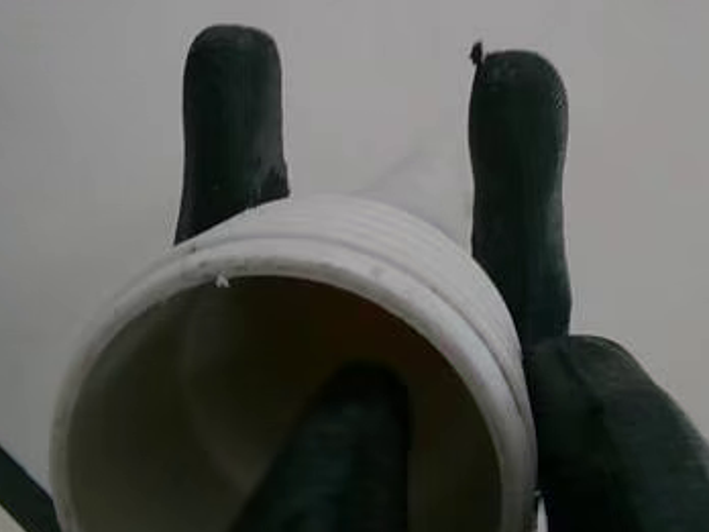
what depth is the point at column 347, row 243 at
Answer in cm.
8.1cm
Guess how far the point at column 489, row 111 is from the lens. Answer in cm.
15.3cm
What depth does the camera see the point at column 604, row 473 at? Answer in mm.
69mm
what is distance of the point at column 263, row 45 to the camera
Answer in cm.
16.4cm
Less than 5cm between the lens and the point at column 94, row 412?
no
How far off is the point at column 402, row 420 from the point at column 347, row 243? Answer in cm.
1.8cm
